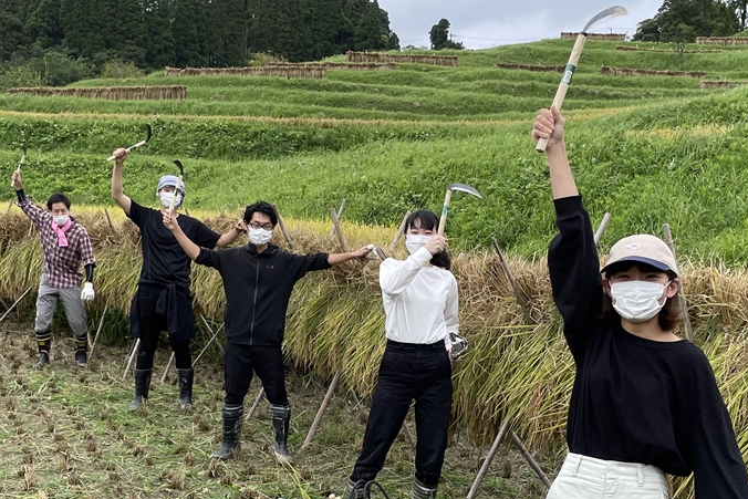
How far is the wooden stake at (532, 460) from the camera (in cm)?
504.3
